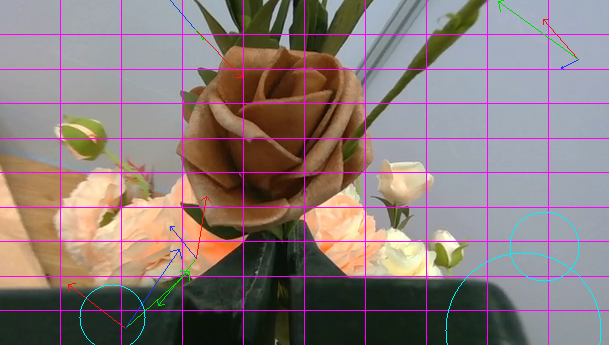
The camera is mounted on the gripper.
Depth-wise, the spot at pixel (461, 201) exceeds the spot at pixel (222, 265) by 15 in.
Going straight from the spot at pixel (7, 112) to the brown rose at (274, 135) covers 30 in.
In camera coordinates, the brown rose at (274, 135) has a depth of 4 in.
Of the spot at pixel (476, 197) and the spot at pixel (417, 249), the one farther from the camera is the spot at pixel (476, 197).
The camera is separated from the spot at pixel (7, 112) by 25 in.
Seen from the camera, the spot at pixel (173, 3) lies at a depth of 23 in.
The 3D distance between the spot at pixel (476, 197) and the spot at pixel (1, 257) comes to 27 in.
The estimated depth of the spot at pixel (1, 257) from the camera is 20 in.
